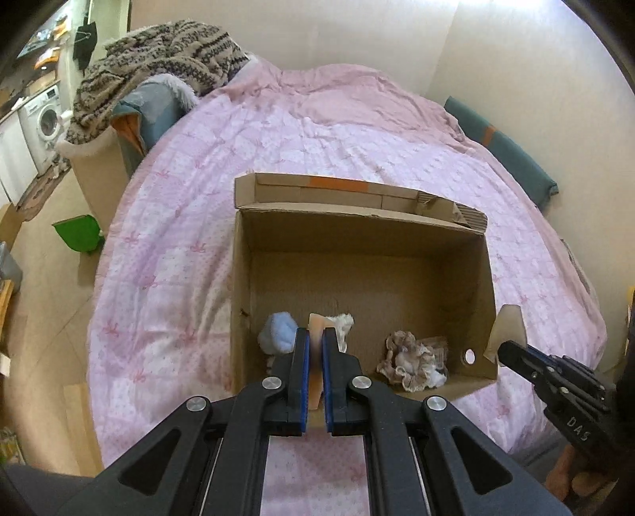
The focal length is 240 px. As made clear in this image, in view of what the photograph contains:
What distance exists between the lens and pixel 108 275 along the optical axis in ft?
0.829

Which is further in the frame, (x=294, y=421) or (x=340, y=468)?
(x=340, y=468)

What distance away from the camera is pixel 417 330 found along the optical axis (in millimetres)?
310

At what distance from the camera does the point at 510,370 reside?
28.9cm

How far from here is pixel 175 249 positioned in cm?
31.7

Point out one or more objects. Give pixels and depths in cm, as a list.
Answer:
- pink bed [318,131]: 71.4 cm

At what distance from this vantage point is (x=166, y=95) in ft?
1.173

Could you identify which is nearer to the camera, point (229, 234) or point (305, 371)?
point (305, 371)

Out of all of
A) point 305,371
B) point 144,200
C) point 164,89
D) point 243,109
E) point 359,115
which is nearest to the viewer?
point 305,371

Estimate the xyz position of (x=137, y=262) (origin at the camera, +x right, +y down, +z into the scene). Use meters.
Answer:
(-0.246, -0.011, 0.276)

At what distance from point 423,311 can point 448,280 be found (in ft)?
0.196

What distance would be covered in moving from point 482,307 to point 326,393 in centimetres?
26.6

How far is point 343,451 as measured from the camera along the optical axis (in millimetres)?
223

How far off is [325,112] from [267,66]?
1.966 feet

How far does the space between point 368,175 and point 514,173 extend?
91.4 cm

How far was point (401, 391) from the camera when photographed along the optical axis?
9.79 inches

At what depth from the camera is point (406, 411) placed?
6.8 centimetres

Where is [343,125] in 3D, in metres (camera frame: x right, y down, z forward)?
(0.108, -0.536, 0.791)
